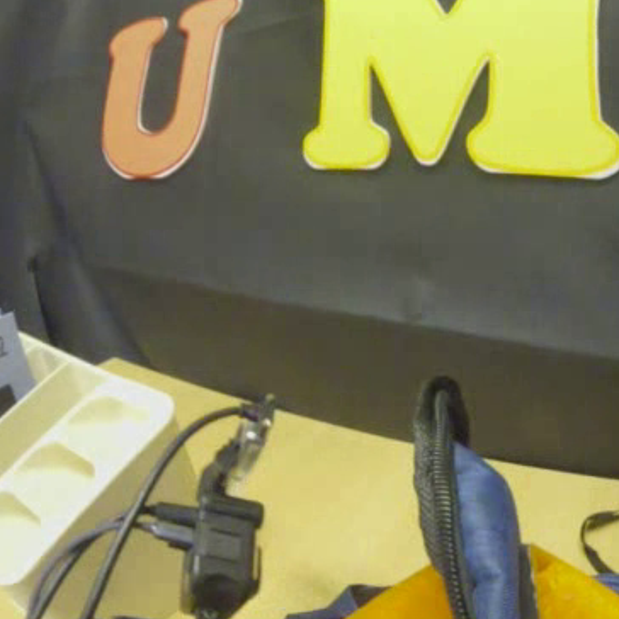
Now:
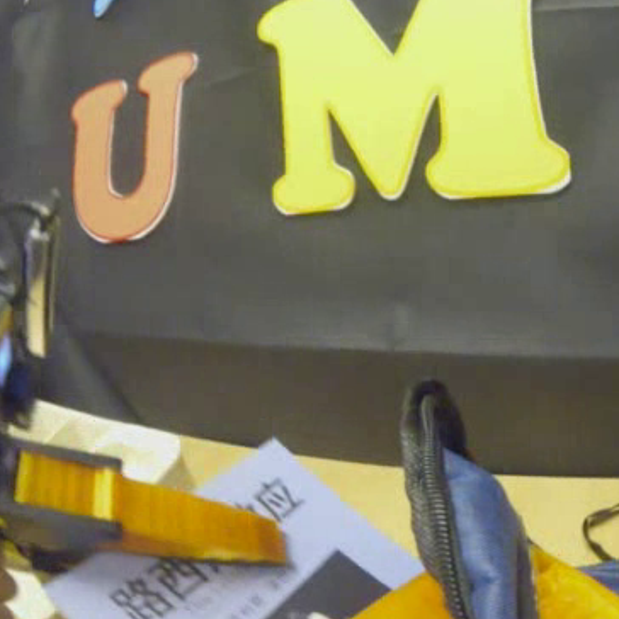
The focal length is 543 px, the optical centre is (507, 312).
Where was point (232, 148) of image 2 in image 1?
[266, 95]
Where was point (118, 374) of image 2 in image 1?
[126, 312]
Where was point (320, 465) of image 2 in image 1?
[316, 427]
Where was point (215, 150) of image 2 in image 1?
[249, 96]
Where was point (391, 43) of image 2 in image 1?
[446, 2]
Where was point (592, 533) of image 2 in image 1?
[590, 537]
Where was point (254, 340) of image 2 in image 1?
[267, 296]
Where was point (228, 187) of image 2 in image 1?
[258, 135]
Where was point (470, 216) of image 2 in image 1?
[507, 193]
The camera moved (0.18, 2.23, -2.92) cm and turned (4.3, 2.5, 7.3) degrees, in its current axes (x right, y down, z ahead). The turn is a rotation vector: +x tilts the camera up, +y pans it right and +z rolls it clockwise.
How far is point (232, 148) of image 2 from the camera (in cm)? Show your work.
Same point in image 1: (266, 95)
Lens distortion: too large to triangulate
Estimated depth ≈ 58.2 cm
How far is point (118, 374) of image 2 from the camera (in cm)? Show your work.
Same point in image 1: (126, 312)
Lens distortion: too large to triangulate
Estimated depth ≈ 71.7 cm
